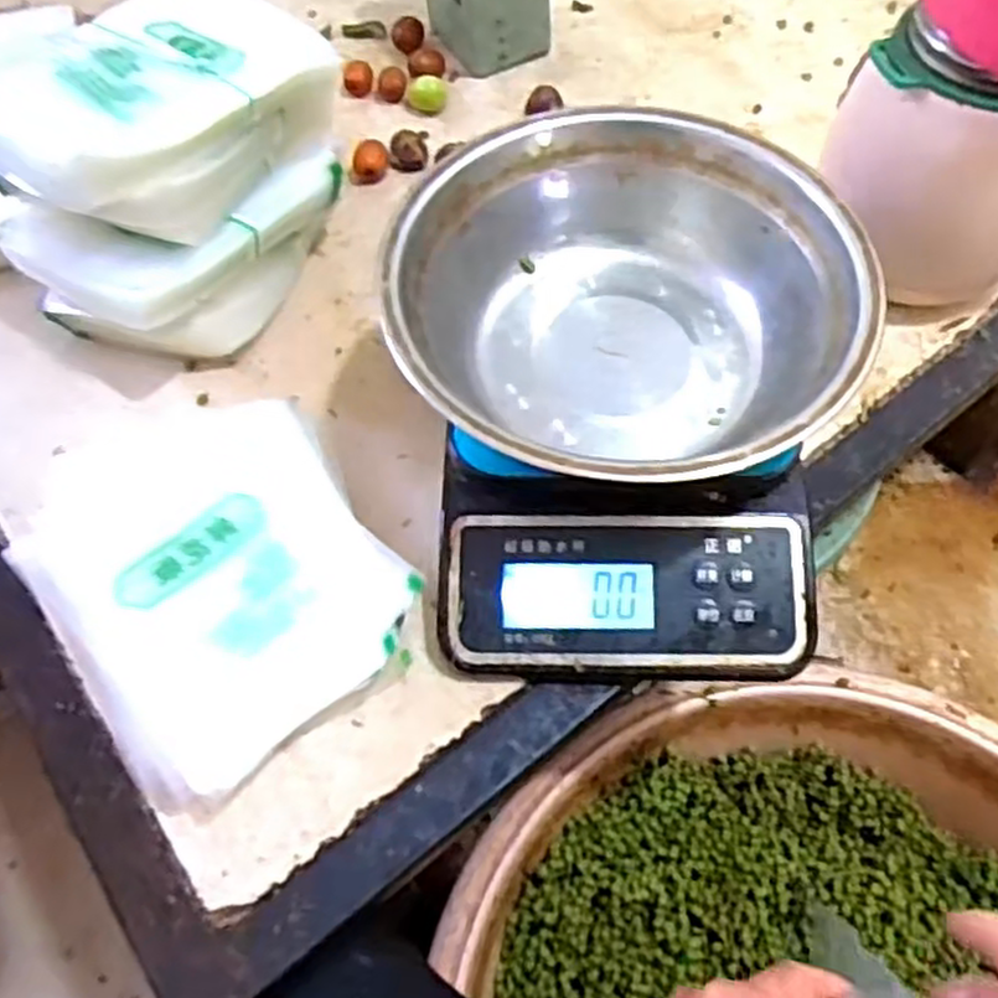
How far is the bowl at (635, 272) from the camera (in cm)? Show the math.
Edge pixels: (381, 299), (886, 299)
Real span: about 21.0 cm
Span in pixels = 886 - 381 = 505 px
Focal length: about 900 px
Distance = focal length * real span / span in pixels = 900 * 21.0 / 505 = 37.4 cm
